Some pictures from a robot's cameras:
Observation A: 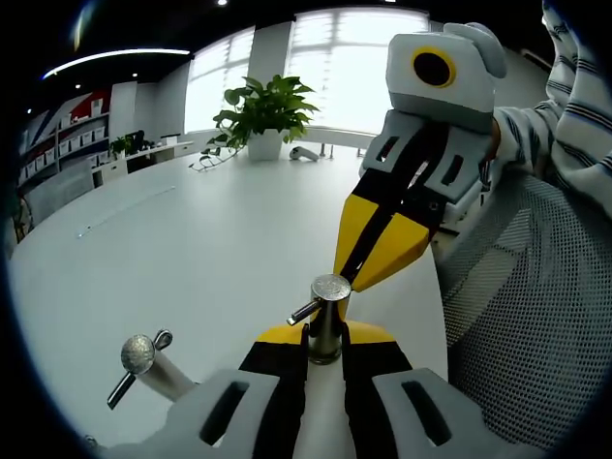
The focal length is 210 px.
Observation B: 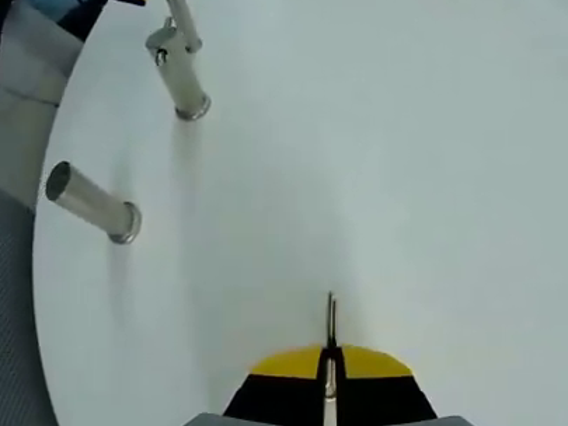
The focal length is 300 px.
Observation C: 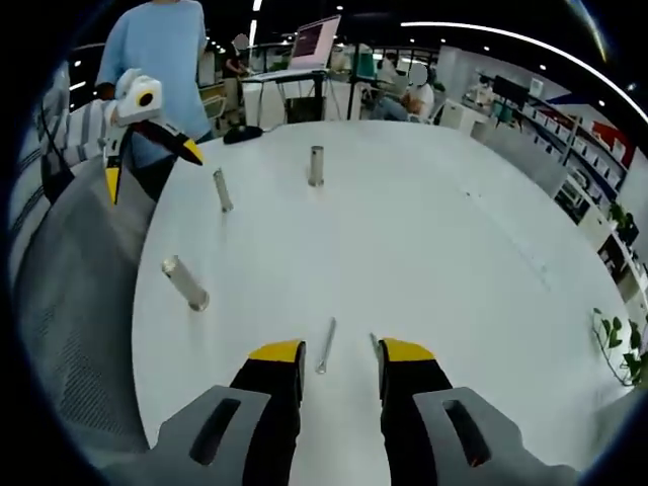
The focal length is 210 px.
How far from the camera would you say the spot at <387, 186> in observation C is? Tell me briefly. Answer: It's roughly 13.7 inches from the lens.
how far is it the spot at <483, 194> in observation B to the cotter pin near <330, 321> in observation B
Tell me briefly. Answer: About 4.7 inches apart.
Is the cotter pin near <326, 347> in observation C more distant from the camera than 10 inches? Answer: No
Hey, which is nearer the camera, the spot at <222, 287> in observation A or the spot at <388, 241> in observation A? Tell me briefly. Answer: The nearer one is the spot at <388, 241> in observation A.
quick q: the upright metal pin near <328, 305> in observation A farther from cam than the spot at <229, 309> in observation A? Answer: No
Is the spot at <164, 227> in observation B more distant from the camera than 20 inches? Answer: No
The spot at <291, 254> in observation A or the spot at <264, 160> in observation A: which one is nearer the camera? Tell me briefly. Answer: It's the spot at <291, 254> in observation A.
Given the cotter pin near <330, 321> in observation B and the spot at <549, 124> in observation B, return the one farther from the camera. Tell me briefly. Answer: I'd go with the spot at <549, 124> in observation B.
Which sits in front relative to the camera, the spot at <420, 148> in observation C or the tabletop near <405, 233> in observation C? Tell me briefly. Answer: That's the tabletop near <405, 233> in observation C.
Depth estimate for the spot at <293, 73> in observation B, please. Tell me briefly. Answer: 7.6 inches.
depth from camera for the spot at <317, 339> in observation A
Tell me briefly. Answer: 4.1 inches.
